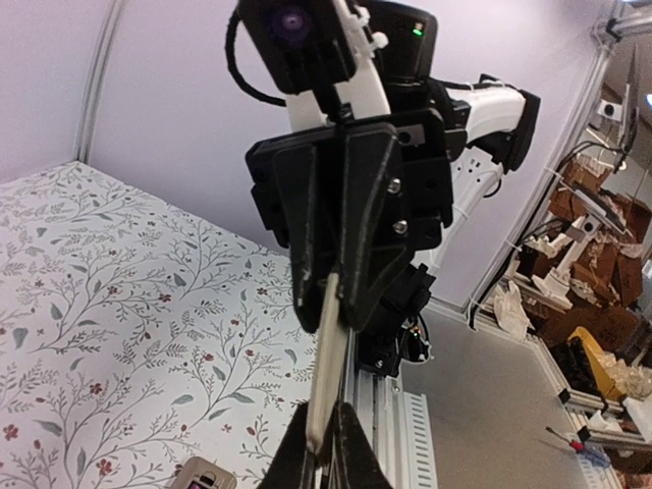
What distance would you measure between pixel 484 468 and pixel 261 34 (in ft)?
1.703

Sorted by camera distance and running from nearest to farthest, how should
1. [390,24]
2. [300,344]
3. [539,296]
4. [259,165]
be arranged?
[259,165], [390,24], [300,344], [539,296]

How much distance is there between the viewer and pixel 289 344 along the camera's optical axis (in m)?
0.469

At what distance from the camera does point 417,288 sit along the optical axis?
18.80 inches

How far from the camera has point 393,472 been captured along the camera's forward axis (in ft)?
1.077

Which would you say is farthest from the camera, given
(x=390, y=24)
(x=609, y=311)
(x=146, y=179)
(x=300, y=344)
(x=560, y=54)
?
(x=609, y=311)

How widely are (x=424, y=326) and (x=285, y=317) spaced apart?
257 millimetres

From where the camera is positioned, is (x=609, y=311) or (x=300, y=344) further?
(x=609, y=311)

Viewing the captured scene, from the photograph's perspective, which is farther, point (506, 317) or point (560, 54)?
point (506, 317)

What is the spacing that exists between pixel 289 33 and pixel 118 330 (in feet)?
1.265

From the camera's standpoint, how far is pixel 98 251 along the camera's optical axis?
46.1 cm

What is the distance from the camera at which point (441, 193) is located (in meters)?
0.163

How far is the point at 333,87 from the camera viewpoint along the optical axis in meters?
0.144

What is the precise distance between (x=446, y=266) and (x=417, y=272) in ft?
0.983

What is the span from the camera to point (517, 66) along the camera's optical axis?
22.10 inches

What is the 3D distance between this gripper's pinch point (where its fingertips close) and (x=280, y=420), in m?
0.300

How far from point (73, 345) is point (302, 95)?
361mm

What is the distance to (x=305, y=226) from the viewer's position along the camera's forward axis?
0.402 feet

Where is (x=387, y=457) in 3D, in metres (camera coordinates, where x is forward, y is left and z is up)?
(0.345, -0.075, -0.254)

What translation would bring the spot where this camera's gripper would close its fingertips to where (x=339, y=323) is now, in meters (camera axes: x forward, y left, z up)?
(0.008, -0.005, 0.027)

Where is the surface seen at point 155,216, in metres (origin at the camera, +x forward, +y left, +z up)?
(0.619, 0.324, 0.045)

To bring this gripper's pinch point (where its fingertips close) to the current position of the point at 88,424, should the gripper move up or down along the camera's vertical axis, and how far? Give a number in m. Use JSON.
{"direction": "down", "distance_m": 0.121}

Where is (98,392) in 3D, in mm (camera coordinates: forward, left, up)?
(278, 227, -155)

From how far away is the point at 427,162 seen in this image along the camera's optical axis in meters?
0.155

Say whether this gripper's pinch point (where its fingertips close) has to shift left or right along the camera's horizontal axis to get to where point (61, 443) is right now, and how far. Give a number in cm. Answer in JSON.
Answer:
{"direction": "left", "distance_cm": 23.3}

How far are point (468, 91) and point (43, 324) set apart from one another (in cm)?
54.8
